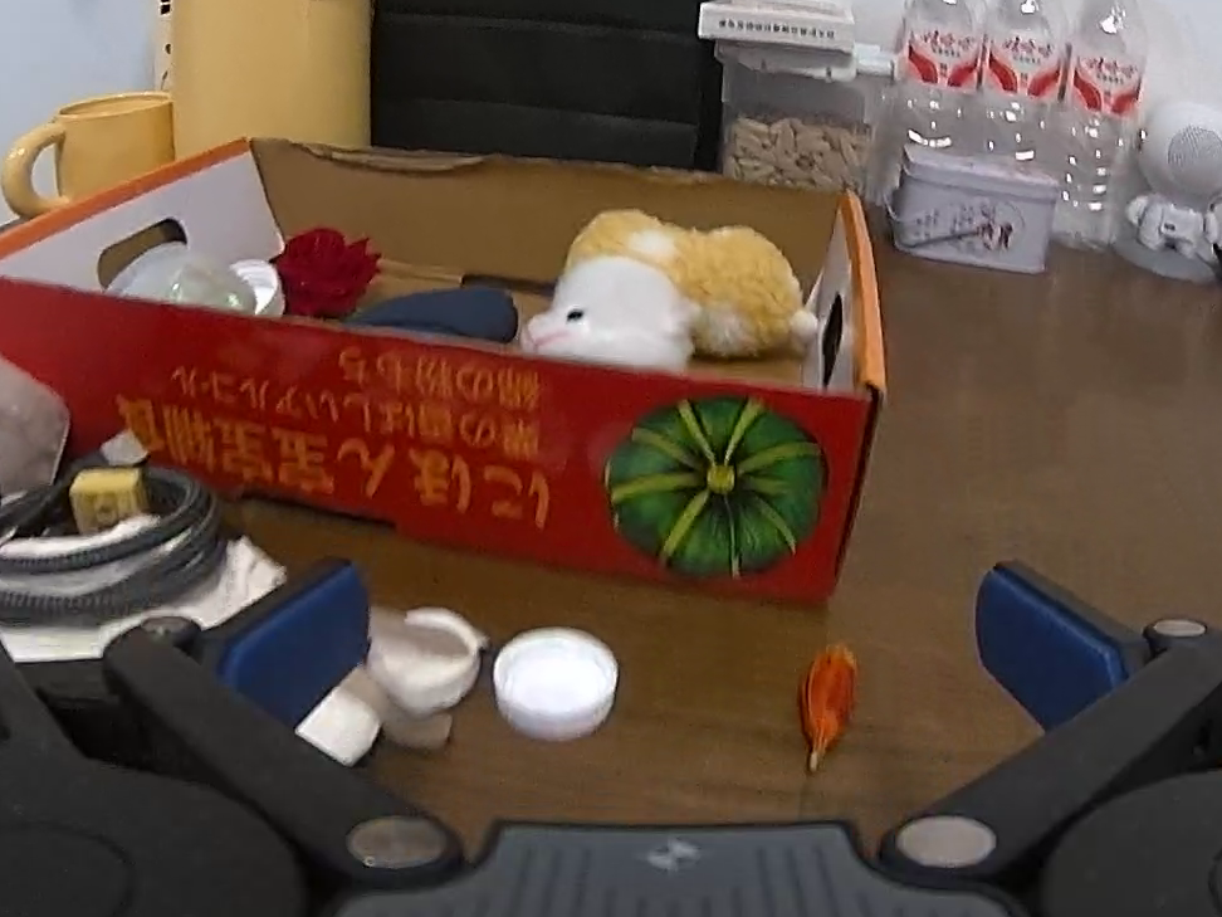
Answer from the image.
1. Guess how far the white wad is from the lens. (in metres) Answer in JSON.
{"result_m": 0.209}
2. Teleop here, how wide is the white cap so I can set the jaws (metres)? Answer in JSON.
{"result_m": 0.030}
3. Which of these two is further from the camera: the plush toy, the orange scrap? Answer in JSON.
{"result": "plush toy"}
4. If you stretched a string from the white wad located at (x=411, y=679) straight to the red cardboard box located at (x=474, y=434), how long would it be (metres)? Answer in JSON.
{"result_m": 0.071}
